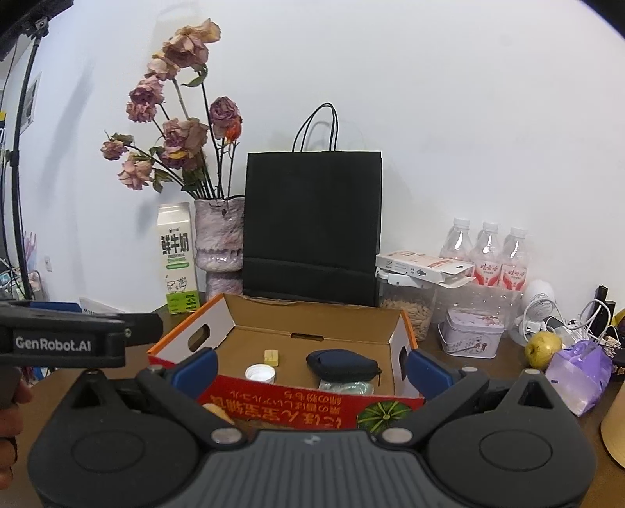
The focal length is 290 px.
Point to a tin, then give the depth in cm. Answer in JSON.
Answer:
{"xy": [471, 338], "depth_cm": 43.6}

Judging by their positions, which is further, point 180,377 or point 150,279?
point 150,279

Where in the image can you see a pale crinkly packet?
(346, 387)

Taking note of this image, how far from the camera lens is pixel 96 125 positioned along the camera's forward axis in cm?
71.7

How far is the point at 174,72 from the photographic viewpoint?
0.398m

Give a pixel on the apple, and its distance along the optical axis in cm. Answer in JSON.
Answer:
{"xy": [543, 350], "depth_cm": 35.9}

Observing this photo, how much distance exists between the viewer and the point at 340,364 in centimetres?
31.4

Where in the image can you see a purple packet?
[582, 371]

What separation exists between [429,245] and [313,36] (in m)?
0.535

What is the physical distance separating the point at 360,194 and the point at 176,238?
0.369 metres

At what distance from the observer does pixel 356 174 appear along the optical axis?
44.1 cm

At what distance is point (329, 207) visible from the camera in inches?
18.71

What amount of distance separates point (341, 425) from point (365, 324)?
22.4 cm

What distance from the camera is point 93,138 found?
0.736 m

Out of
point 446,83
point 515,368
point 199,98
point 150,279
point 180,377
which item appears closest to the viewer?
point 180,377

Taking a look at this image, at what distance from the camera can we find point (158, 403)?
6.7 cm

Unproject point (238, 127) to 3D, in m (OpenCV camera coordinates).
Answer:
(-0.111, -0.226, 0.374)

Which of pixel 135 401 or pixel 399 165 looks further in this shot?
pixel 399 165

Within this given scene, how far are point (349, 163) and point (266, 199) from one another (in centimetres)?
16.3

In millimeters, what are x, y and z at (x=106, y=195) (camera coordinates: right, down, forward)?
(-709, -296, 780)

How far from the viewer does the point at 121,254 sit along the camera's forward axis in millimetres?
827
